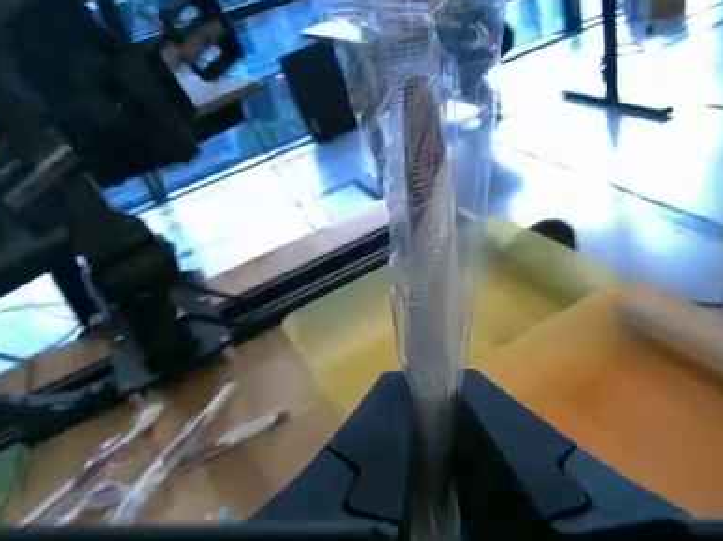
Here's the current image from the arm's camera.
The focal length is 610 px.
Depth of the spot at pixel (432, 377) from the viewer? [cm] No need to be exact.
Approximately 10 cm.
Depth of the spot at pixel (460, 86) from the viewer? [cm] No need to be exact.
Approximately 10 cm.
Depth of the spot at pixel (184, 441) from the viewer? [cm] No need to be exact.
Approximately 55 cm.
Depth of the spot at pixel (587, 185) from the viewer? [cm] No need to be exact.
Approximately 254 cm.
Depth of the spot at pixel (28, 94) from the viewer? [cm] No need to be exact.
Approximately 36 cm.
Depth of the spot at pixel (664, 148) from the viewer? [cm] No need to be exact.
Approximately 264 cm.
